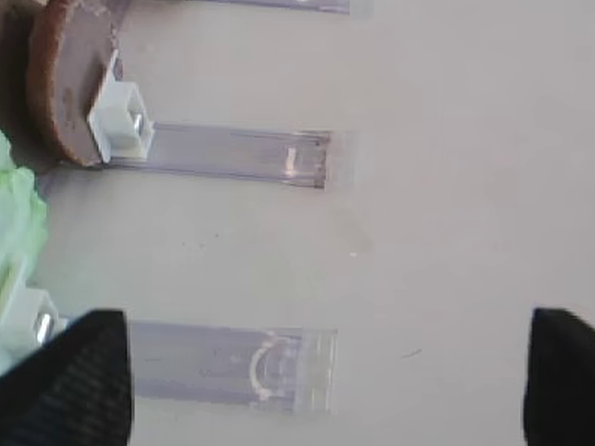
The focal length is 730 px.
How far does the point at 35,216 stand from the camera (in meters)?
0.337

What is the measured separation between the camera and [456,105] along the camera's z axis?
17.16 inches

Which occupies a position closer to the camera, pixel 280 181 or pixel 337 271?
pixel 337 271

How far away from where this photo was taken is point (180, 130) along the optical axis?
0.427 meters

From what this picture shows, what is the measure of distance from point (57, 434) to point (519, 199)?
0.339 m

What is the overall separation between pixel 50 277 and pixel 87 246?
0.079 ft

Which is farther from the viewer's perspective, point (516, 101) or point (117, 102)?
point (516, 101)

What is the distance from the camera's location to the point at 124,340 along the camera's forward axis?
0.119 m

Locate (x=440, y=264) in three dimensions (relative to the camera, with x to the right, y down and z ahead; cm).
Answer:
(7.3, 2.1, 37.3)

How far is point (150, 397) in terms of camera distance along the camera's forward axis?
337mm

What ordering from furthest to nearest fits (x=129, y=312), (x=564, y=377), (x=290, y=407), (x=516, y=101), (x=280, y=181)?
(x=516, y=101)
(x=280, y=181)
(x=129, y=312)
(x=290, y=407)
(x=564, y=377)

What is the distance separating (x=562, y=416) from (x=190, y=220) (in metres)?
0.304

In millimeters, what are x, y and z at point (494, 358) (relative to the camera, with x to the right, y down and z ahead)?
(93, 64, 343)

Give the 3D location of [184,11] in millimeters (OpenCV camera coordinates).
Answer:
(-75, -141, 488)

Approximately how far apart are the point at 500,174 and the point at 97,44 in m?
0.228

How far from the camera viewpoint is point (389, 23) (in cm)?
47.9

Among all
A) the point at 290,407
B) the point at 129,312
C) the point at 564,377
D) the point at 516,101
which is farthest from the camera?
the point at 516,101

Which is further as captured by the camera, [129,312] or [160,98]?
[160,98]

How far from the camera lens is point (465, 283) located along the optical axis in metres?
0.366

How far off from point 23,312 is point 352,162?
0.623 feet

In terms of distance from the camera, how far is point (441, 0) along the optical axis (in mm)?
492

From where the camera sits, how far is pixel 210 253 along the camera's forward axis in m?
0.380

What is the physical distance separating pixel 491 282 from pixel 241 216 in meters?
0.135
